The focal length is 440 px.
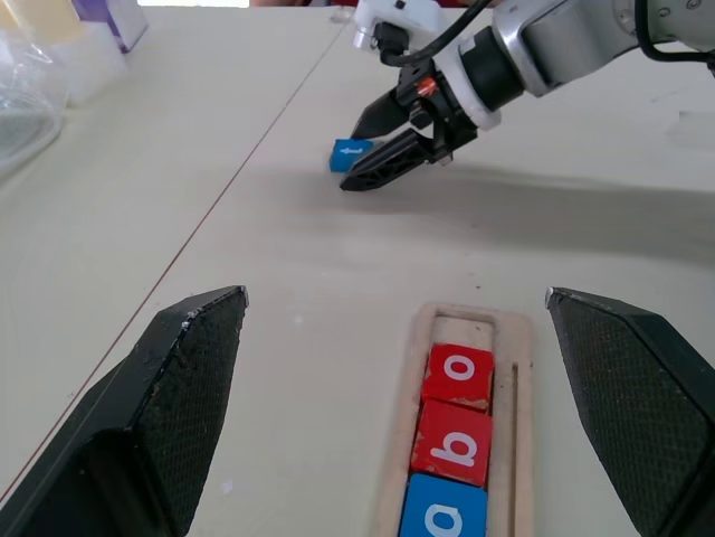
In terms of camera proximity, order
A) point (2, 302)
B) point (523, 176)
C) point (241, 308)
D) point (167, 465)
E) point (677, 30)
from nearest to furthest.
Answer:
1. point (167, 465)
2. point (241, 308)
3. point (677, 30)
4. point (2, 302)
5. point (523, 176)

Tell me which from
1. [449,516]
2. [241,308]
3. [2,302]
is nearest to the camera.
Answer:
[241,308]

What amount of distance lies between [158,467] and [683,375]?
3.00 inches

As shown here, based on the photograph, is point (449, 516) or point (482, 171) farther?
point (482, 171)

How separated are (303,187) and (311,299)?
0.334 ft

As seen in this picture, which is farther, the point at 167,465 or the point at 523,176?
the point at 523,176

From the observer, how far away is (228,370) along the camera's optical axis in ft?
0.290

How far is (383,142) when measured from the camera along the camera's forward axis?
296mm

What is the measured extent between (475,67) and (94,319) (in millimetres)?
262

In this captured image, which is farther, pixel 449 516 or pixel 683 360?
pixel 449 516

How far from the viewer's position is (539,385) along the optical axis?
20.4 cm

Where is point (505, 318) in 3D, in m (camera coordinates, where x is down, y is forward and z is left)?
(0.025, 0.228, -0.077)

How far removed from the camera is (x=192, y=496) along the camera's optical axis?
72 millimetres

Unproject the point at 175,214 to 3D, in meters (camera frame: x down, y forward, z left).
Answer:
(-0.039, 0.304, 0.126)

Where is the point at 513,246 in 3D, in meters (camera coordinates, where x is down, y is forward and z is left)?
(-0.014, 0.266, -0.094)

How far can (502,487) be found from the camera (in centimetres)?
17.3

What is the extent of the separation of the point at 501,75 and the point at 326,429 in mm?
213

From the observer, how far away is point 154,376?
0.062m

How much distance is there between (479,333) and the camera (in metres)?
0.224

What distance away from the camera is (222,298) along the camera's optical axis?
86mm

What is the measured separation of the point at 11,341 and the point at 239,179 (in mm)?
172

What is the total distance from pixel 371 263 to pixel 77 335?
0.169m

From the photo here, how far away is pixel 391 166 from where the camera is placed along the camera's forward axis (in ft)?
0.951
